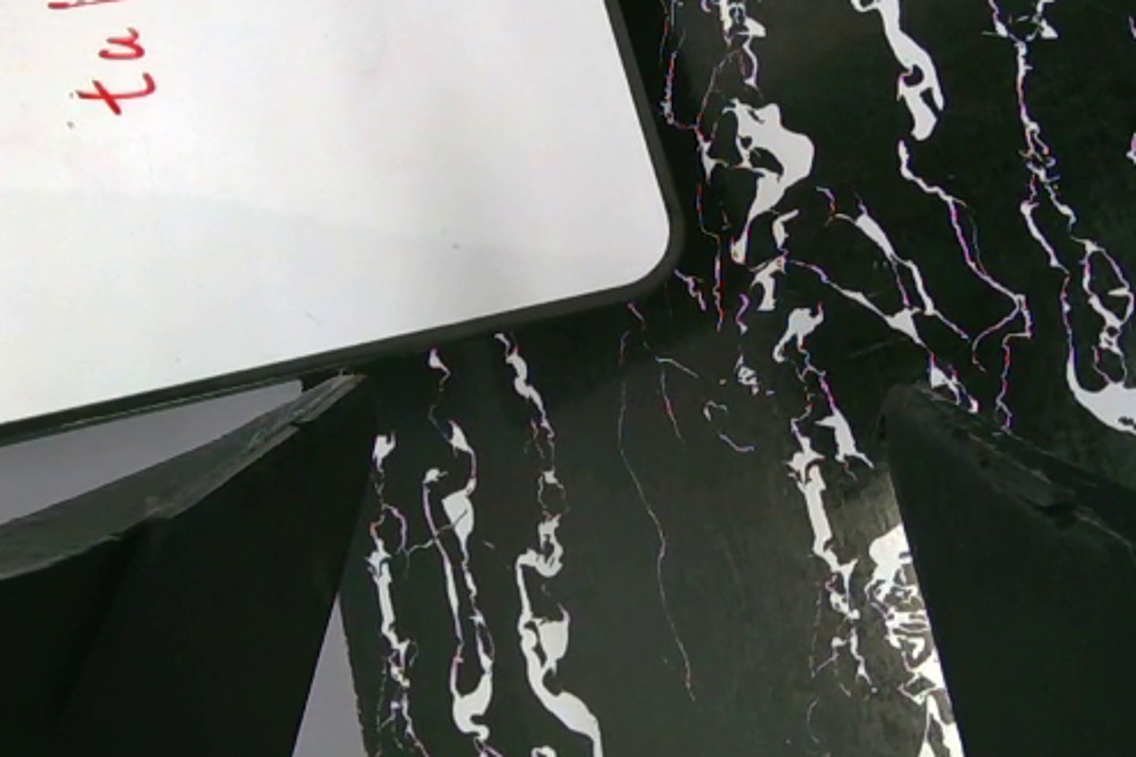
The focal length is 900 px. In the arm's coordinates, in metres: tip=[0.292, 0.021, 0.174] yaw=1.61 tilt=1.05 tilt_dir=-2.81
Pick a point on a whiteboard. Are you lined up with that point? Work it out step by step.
Whiteboard: pixel (378, 141)
Going straight down, the gripper lands at: (854, 399)
Gap right in the picture ~ -0.132 m
Gap up in the picture ~ 0.081 m
Picture right, in the arm's axes = (cos(yaw), sin(yaw)) = (cos(1.61), sin(1.61)) = (-0.039, 0.999)
Picture up, in the arm's axes = (-sin(yaw), cos(yaw)) = (-0.999, -0.039)
Move = gap right * picture right + gap up * picture up = -0.132 * (-0.039, 0.999) + 0.081 * (-0.999, -0.039) = (-0.076, -0.135) m
Goal = tip + move = (0.292, 0.021) + (-0.076, -0.135) = (0.216, -0.114) m
Length of the move = sqrt((-0.076)**2 + (-0.135)**2) = 0.155 m
Lined up (within 0.02 m)? 0.155 >= 0.02, so no
